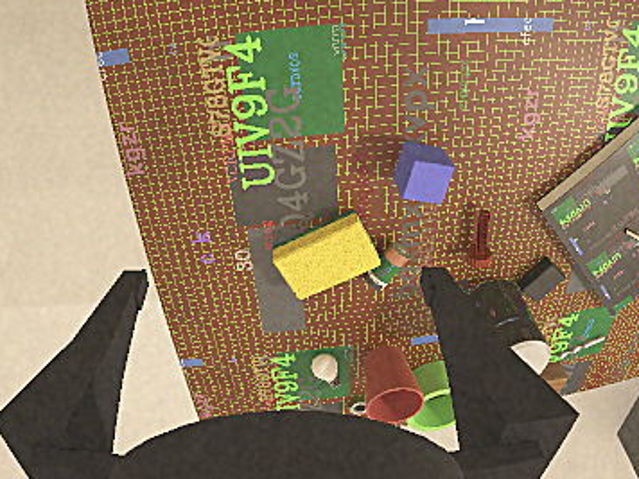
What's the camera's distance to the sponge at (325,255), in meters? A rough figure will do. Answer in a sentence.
Along the camera's viewing axis, the sponge at (325,255) is 0.54 meters out.
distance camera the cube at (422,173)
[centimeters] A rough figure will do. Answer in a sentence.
The cube at (422,173) is at a depth of 48 centimeters.
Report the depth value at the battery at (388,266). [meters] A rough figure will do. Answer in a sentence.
Looking through the camera, the battery at (388,266) is about 0.56 meters away.
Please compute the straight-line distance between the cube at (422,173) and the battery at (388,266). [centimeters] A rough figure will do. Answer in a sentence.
The 3D distance between the cube at (422,173) and the battery at (388,266) comes to 12 centimeters.
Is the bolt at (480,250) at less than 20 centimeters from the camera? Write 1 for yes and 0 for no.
0
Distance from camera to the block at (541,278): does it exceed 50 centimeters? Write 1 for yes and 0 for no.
1
